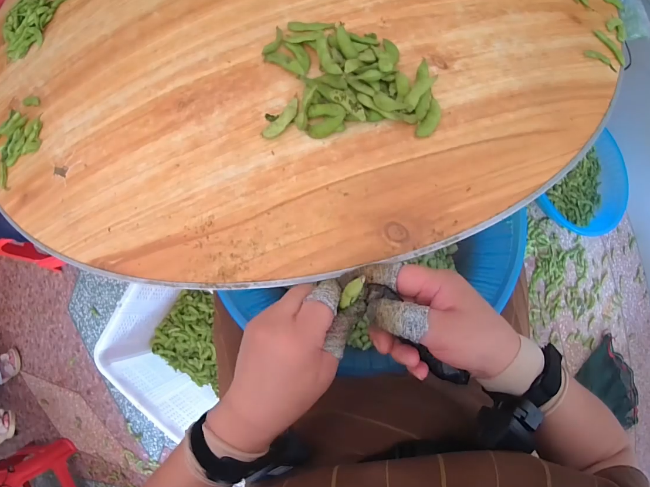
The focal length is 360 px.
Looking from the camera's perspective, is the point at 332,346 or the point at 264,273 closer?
the point at 332,346

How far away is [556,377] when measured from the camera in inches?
8.87

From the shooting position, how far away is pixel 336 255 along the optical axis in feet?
0.967

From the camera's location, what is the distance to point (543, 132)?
297 millimetres

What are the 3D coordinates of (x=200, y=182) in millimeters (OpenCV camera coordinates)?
(-112, -56, 312)

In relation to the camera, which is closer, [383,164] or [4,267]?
[383,164]

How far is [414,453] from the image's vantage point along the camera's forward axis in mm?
262

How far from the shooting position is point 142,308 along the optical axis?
84.0cm

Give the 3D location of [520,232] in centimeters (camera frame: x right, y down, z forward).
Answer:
(25.4, -1.7, 41.9)

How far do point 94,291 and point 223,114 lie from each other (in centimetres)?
112.4

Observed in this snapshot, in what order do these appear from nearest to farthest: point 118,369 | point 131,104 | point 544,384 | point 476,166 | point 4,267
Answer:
1. point 544,384
2. point 476,166
3. point 131,104
4. point 118,369
5. point 4,267

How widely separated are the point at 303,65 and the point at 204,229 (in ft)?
0.587

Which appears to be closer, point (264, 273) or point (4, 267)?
point (264, 273)

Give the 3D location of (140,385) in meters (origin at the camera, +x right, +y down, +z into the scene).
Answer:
(-0.465, 0.362, 0.786)

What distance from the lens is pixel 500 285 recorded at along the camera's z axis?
417mm

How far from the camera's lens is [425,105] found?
0.962ft

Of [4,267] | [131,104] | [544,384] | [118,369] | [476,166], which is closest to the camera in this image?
[544,384]

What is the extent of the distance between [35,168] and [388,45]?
0.424 metres

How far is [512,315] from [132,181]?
51.7 centimetres

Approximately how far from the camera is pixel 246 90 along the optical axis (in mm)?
320

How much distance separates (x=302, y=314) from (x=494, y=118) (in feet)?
0.819

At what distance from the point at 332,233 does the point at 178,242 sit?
0.138m

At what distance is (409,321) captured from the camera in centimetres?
23.9
